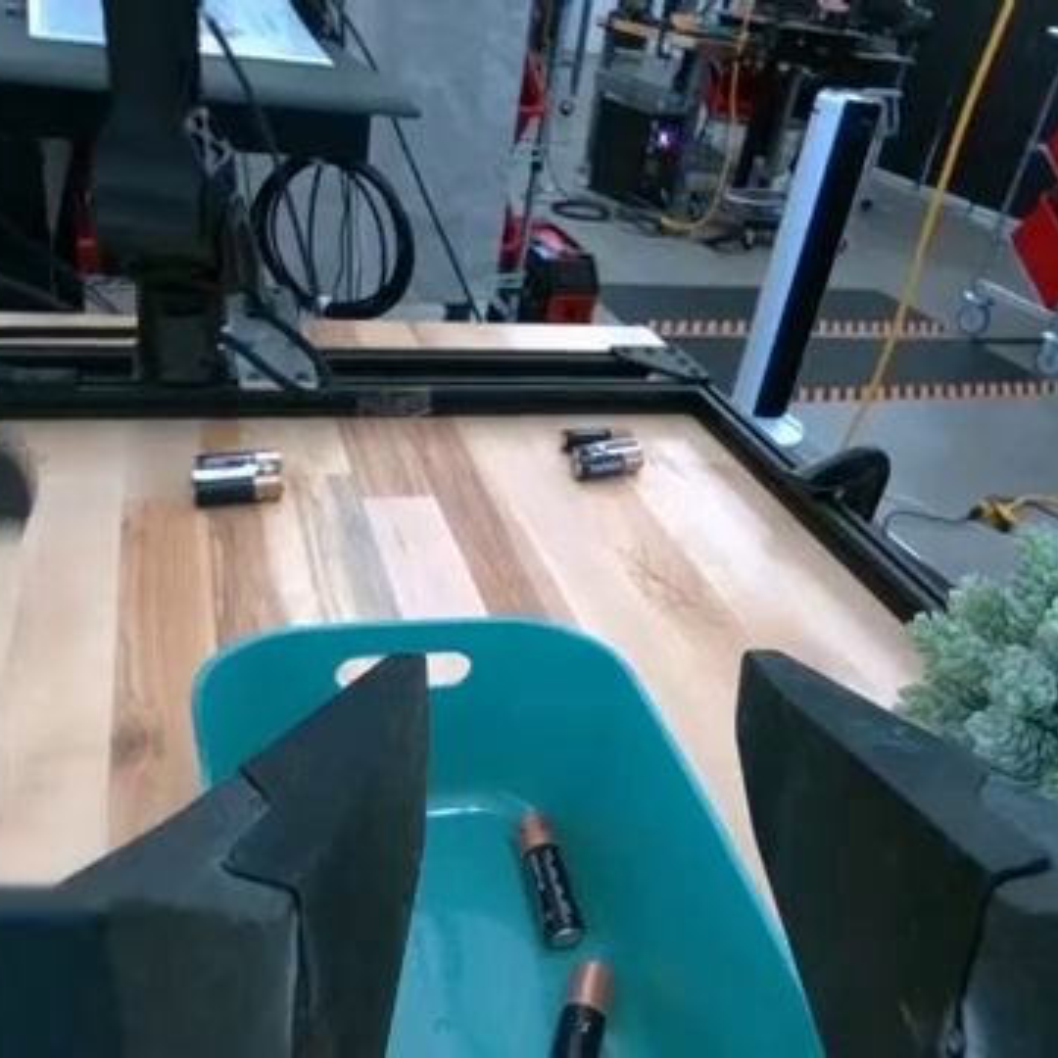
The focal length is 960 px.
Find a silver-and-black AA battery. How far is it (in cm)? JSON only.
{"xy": [580, 436], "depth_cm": 63.0}
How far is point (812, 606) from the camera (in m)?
0.520
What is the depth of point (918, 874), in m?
0.067
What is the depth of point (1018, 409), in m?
3.132
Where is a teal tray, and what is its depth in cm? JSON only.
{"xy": [553, 745], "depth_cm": 34.9}
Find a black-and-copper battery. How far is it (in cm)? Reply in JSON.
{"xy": [227, 486], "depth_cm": 52.5}
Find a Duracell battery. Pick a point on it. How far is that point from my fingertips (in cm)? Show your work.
Where the fingertips would meet: at (577, 697), depth ≈ 10.9 cm
Duracell battery: at (548, 880), depth ≈ 32.7 cm
Forward = object depth - fingertip depth = 32.7 - 10.9 = 21.8 cm
Right of the fingertips ≈ 1.1 cm
Down from the fingertips ≈ 10.0 cm
Distance = sqrt(forward^2 + right^2 + down^2) = sqrt(21.8^2 + 1.1^2 + 10.0^2) = 24.0 cm
